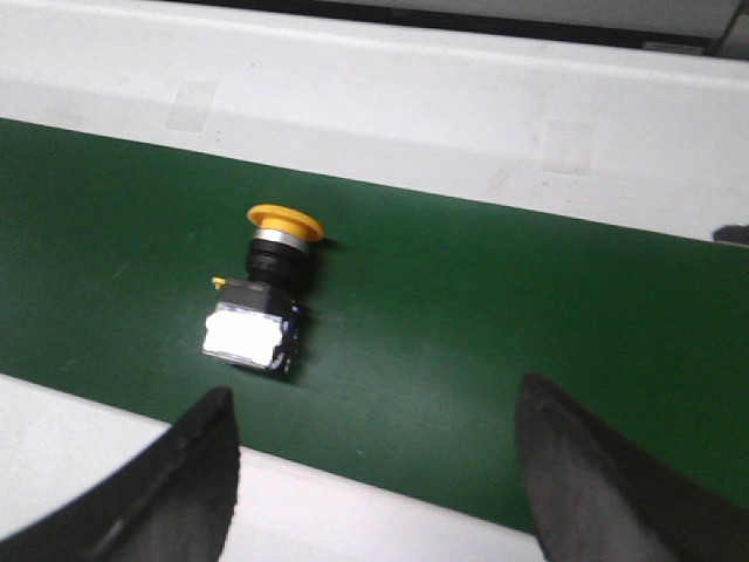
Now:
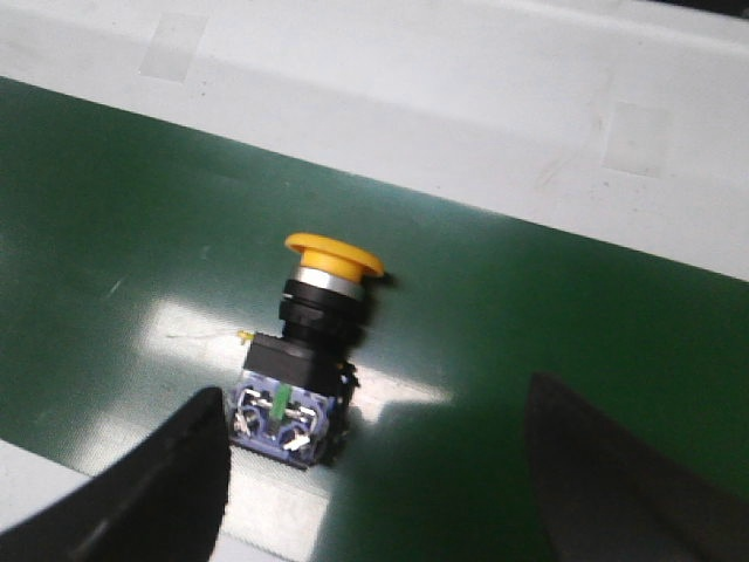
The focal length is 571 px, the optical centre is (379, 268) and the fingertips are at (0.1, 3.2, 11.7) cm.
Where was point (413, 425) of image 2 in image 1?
[351, 345]
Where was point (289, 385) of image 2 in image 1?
[252, 311]
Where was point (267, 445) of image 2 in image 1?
[235, 355]
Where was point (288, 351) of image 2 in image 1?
[251, 287]
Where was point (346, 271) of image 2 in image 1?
[294, 230]
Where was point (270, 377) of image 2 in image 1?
[238, 306]
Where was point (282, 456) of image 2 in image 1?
[246, 362]
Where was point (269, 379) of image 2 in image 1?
[237, 308]
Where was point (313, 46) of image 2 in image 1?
[304, 97]
